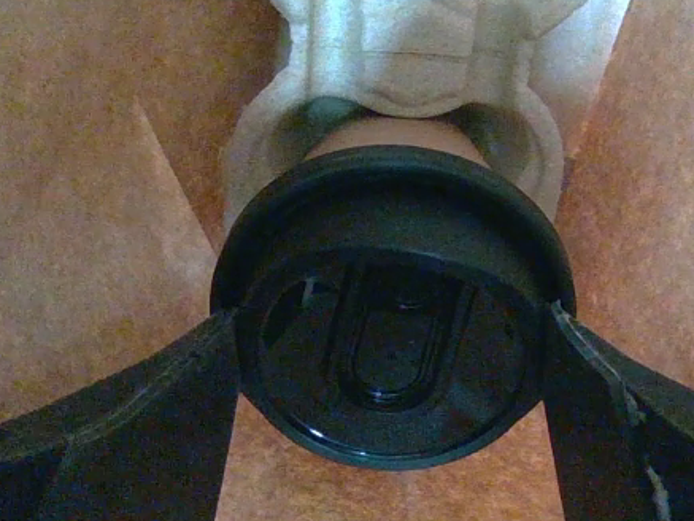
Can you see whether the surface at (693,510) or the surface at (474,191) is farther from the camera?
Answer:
surface at (474,191)
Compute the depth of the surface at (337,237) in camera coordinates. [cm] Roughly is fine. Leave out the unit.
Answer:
13
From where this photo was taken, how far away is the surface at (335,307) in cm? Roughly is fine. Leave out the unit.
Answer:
14
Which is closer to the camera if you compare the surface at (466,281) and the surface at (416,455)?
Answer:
surface at (466,281)
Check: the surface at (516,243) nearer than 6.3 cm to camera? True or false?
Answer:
false
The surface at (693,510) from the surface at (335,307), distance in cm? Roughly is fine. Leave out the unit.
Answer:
9
